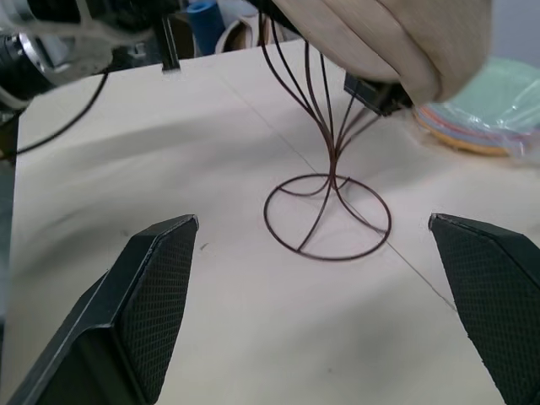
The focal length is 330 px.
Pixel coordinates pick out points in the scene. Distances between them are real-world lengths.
(1) What is the distance between the spot at (387, 259) and the spot at (423, 131), measured point to point? A rough figure will do. Write numbers in words.
Solution: Twelve inches.
(2) What is the distance between the spot at (297, 147) and the spot at (454, 127), measured point to point? A rough figure will do. Write numbers in words.
Solution: Nine inches.
(3) What is the distance between the spot at (256, 112) and the spot at (294, 244), measured point to point? A rough figure will do. Write numbers in words.
Solution: Eleven inches.
(4) For this image, determine the depth of the spot at (454, 127). A rough figure will do. Write numbers in words.
Solution: Nineteen inches.
(5) I'm trying to figure out if the spot at (294, 244) or the spot at (297, 147) is closer to the camera. Which?
Solution: The spot at (294, 244).
(6) Depth estimate for the spot at (423, 131), please. A rough figure will do. Write numbers in words.
Solution: Twenty-two inches.
(7) Estimate depth: the spot at (256, 112). A rough figure will do. Write numbers in words.
Solution: Twenty-three inches.
